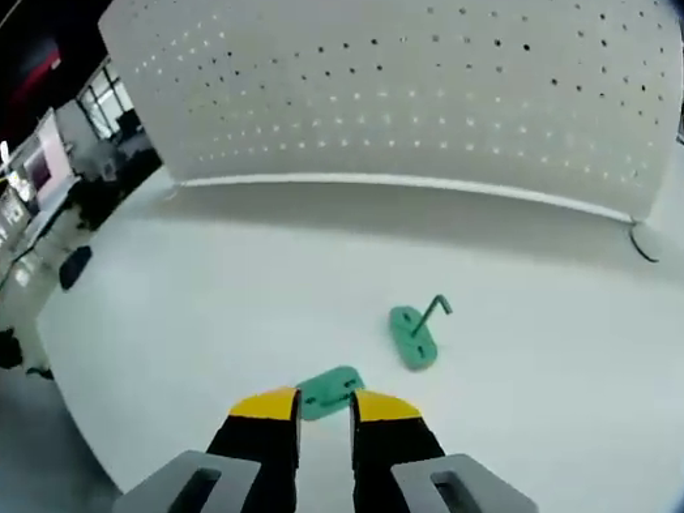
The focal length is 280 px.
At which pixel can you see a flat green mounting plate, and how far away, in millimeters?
[326, 388], 154 millimeters

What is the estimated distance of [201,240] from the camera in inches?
11.62

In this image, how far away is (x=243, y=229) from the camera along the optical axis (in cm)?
29.0

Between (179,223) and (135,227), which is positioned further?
(135,227)

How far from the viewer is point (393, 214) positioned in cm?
25.6

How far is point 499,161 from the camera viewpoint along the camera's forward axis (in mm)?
223

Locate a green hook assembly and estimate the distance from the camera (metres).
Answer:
[414, 332], 0.164 metres

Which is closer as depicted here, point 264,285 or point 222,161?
point 264,285

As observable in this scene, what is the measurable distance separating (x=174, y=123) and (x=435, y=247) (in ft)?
1.27

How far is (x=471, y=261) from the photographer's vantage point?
20.2 cm

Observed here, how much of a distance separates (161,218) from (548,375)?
0.50 m

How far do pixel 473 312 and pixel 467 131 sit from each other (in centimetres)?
16.0

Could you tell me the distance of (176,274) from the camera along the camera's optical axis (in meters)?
0.26

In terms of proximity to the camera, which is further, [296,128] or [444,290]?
[296,128]

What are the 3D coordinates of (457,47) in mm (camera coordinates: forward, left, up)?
(160, -96, 167)

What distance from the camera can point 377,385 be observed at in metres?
0.15

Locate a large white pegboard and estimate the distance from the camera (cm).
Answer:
(397, 68), 19.4 cm

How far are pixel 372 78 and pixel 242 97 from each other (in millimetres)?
151

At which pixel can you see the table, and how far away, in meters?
(191, 306), 0.227 meters

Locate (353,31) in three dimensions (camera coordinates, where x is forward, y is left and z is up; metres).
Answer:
(0.178, -0.013, 0.191)

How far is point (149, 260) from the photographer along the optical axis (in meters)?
0.30
